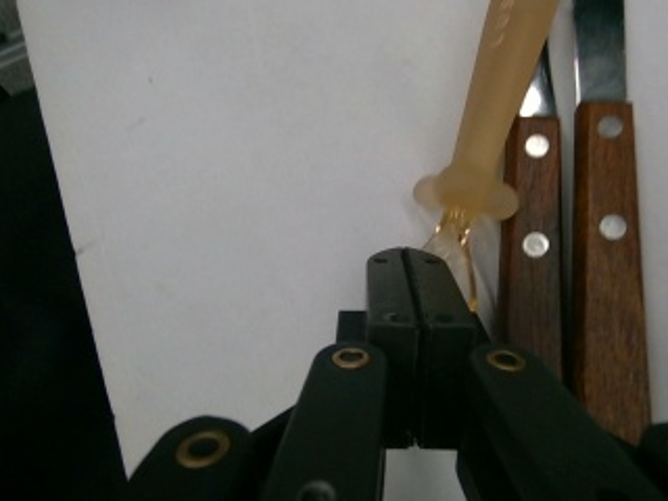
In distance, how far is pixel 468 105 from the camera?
0.363 feet

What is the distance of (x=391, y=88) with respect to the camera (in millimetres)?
137

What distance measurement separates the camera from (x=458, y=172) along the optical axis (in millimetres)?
97

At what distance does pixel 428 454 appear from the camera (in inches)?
3.98

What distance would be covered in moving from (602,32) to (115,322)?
0.160 meters

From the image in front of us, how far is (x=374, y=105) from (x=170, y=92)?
0.226ft

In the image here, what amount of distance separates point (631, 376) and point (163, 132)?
0.146 metres

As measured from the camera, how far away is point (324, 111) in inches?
5.49

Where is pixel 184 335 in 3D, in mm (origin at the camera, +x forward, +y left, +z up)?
(127, 41, -23)

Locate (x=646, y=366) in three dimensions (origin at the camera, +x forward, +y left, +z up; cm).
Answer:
(9.4, -6.7, -2.5)

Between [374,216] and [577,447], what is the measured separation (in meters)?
0.085

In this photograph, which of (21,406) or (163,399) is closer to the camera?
(163,399)

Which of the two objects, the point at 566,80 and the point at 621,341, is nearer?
the point at 621,341

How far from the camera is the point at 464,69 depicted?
0.441ft

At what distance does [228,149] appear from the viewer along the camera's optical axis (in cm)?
14.2

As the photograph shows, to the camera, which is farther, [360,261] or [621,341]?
[360,261]

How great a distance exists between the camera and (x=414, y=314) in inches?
2.97

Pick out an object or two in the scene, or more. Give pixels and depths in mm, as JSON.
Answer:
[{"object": "knives", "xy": [573, 259], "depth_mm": 106}]
